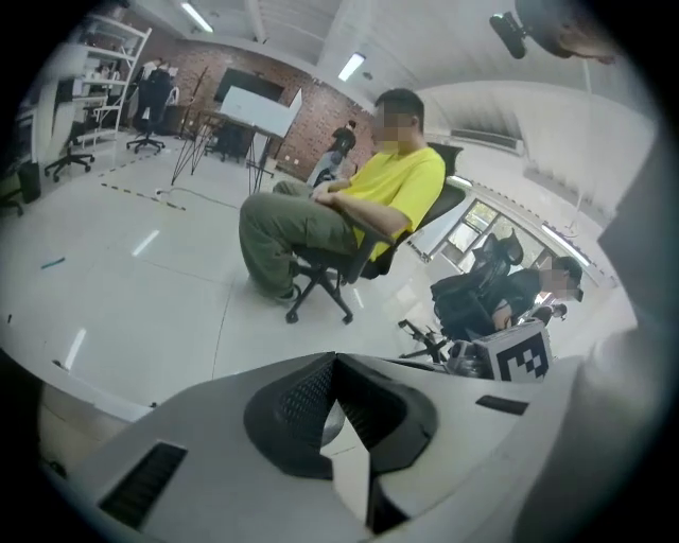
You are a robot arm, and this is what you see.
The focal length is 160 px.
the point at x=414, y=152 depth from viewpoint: 576 mm
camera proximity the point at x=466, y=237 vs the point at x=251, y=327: the point at x=251, y=327
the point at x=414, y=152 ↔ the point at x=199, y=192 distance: 1796 mm
